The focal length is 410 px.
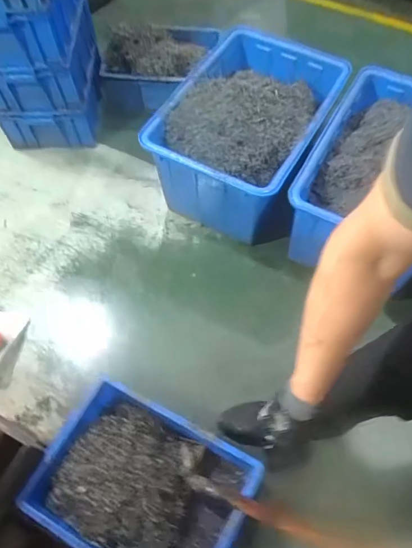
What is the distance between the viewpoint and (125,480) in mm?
948

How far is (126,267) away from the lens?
4.731ft

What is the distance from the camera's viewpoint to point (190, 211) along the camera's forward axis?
1.482m

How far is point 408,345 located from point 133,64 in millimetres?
1454

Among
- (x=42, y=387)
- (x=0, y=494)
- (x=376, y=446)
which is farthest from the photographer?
(x=42, y=387)

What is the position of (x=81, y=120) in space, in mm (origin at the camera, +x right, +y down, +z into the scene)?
(-462, -571, 1563)

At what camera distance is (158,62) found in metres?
1.613

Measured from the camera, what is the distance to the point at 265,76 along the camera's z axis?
53.97 inches

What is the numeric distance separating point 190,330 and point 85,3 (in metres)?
1.241

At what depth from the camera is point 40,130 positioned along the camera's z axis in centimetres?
158.5

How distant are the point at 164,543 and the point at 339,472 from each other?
1.651 ft

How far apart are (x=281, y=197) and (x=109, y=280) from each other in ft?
2.107

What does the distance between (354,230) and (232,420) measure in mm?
828

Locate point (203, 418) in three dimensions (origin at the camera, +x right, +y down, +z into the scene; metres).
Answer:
(-0.007, 0.425, 1.185)

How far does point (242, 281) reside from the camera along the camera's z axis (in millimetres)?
1428

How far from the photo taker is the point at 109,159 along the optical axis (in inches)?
64.08

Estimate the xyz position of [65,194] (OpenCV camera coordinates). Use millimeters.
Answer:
(-522, -294, 1549)

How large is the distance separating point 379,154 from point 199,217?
623mm

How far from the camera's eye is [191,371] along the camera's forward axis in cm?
128.3

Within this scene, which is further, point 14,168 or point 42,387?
point 14,168

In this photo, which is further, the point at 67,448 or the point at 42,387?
the point at 42,387

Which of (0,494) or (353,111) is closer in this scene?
(0,494)

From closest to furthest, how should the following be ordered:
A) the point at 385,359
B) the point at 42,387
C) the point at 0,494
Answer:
the point at 385,359 < the point at 0,494 < the point at 42,387
